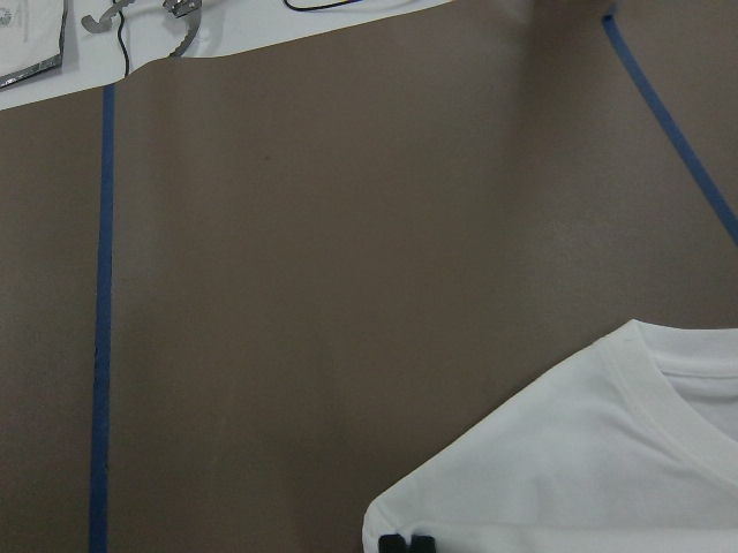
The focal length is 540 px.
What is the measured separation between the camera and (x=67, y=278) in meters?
0.364

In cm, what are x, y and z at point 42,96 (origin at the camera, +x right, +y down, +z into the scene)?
(-36.8, -20.6, 60.0)

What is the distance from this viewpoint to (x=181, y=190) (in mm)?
386

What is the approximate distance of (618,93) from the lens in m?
0.384

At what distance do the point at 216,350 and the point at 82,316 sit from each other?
9.8 cm

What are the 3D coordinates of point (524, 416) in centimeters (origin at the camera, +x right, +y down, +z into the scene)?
(8.4, 7.5, 29.2)

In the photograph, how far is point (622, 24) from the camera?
41.3 centimetres

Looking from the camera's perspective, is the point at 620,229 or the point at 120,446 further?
the point at 620,229

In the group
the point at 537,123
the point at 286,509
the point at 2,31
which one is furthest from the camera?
the point at 2,31

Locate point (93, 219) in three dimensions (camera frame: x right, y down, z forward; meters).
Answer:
(-0.197, -0.043, 0.383)

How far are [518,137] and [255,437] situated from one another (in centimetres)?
26.4

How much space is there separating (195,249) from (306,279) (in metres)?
0.082

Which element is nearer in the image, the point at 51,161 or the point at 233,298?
the point at 233,298

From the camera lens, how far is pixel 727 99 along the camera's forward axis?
14.66 inches

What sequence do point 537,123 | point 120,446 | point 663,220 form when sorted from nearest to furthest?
point 120,446
point 663,220
point 537,123

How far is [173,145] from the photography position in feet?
1.332

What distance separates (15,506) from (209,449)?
11.3 cm

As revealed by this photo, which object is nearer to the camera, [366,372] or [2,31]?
[366,372]

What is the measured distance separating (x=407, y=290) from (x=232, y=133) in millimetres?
188

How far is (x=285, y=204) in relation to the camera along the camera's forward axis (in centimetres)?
37.1

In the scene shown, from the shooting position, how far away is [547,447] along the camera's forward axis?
11.16 inches

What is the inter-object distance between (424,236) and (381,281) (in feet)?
0.140

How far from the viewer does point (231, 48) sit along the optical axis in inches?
23.69
